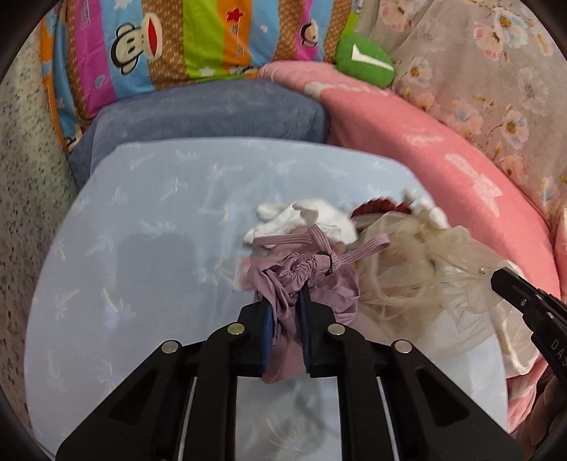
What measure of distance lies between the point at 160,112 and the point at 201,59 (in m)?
0.345

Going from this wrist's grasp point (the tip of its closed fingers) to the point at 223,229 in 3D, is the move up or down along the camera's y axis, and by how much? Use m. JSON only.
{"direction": "up", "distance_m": 0.038}

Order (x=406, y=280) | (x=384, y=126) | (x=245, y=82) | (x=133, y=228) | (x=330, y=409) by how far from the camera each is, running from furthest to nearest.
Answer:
1. (x=245, y=82)
2. (x=384, y=126)
3. (x=133, y=228)
4. (x=406, y=280)
5. (x=330, y=409)

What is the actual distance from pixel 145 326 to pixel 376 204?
0.908 ft

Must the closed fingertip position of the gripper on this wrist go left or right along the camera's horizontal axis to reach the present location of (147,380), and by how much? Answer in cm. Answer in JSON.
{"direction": "left", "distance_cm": 4.5}

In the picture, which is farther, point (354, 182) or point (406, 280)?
point (354, 182)

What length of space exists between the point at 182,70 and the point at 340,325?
872mm

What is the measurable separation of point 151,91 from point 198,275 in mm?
758

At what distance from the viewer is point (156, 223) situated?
0.759ft

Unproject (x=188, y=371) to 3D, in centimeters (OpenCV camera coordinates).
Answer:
(-3.6, 5.0, 6.1)

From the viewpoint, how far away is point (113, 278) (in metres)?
0.176

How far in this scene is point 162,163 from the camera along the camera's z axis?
306 millimetres

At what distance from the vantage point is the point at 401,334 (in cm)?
16.1

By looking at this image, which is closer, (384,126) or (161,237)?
(161,237)

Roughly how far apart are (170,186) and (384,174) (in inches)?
14.85

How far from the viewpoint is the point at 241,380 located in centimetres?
14.7

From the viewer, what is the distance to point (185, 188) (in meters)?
0.276

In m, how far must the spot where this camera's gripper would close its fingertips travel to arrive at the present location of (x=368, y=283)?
0.079

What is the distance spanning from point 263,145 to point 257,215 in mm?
174

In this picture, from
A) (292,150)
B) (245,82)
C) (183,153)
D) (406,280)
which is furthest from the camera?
(245,82)

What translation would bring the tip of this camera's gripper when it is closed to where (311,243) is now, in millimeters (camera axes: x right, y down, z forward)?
(16, -27, 14)

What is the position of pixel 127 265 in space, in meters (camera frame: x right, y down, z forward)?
(-0.176, 0.037, 0.189)

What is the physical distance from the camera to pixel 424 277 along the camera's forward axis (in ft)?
0.576

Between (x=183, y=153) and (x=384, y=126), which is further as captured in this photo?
(x=384, y=126)

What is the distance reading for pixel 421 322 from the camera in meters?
0.162

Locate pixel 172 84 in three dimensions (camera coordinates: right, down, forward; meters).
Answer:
(-0.424, -0.537, 0.578)

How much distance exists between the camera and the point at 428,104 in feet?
2.737
